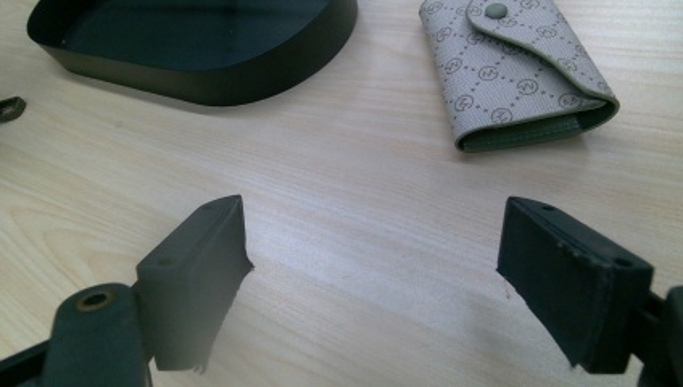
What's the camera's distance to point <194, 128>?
Approx. 21.7 centimeters
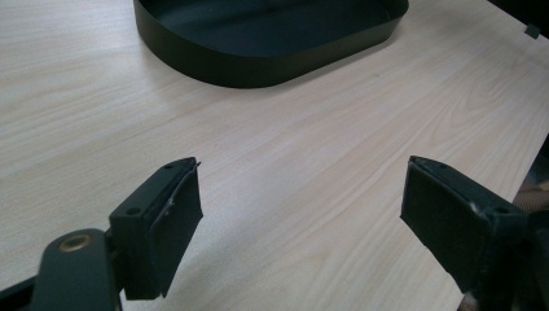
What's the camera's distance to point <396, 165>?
Approx. 20.4 centimeters
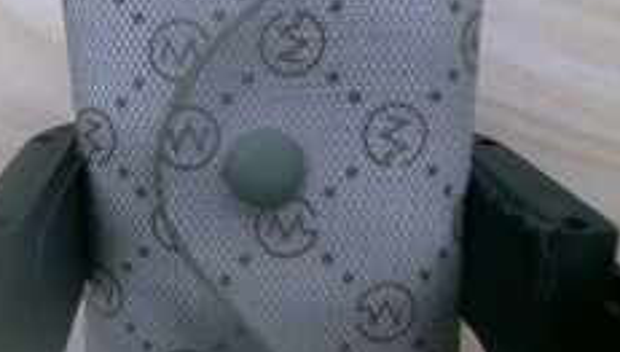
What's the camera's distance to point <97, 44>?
Approx. 7.4 centimeters
